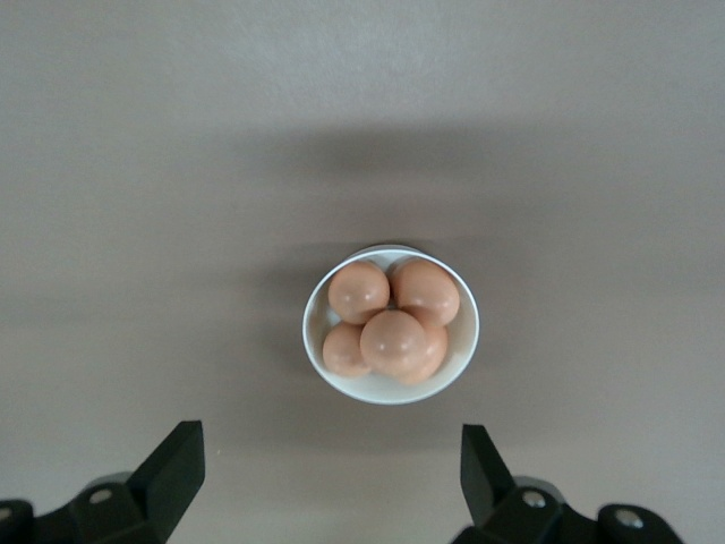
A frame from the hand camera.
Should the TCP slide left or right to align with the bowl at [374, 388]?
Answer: Right, no doubt.
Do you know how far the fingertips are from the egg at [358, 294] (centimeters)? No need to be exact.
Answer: Something like 13 centimeters.
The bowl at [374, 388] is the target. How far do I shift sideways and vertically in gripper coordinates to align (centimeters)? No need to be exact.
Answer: It's 2 centimeters to the right and 4 centimeters down in the gripper's frame.
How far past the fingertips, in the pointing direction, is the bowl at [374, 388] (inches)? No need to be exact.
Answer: Roughly 6 inches ahead of the tips.
